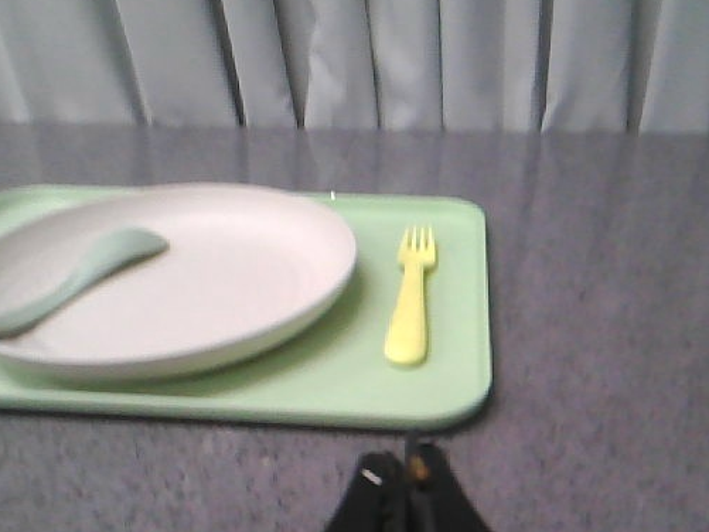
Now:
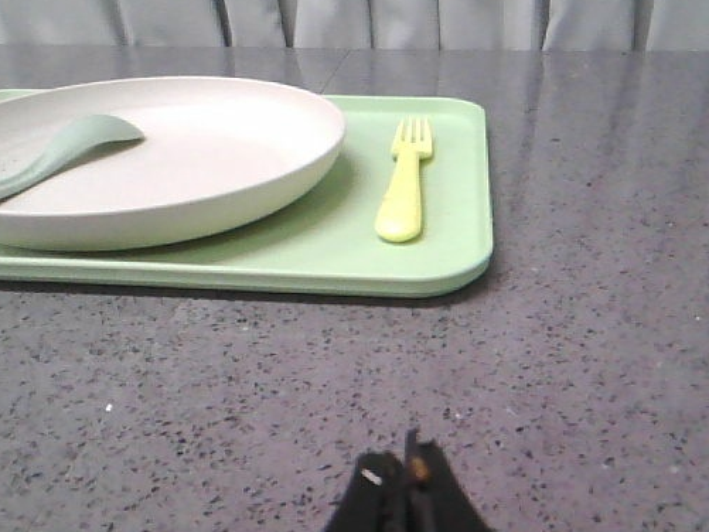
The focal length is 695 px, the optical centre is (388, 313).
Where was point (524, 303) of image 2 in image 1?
[519, 434]
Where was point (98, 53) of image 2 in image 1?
[119, 134]
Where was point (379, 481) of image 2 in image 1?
on the gripper
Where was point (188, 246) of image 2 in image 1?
[214, 373]
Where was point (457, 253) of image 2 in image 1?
[458, 380]
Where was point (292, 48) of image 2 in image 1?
[303, 129]
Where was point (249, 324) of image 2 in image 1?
[270, 457]
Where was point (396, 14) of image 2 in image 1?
[402, 100]
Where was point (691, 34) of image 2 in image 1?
[681, 119]
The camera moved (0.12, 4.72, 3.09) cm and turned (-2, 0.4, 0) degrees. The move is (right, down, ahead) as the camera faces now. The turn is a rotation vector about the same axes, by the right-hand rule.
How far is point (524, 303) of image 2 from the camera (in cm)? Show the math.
Match in image 1: (519, 434)
Lens distortion: small
Without the rotation = (519, 434) rotated by (2, -0.4, 0) degrees = (513, 409)
Parallax in y = 409 − 303 = 106 px
Pixels from centre = 409 − 313 = 96 px
Depth = (focal length × move down − pixels from centre × move ahead) / parallax = (695 × 4.72 − 96 × 3.09) / 106 = (3280.4 − 296.64) / 106 = 2983.76 / 106 = 28.1 cm
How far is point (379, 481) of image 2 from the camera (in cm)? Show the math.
Match in image 1: it moves with the camera, so can't triangulate
Depth by eye ≈ 9.9 cm
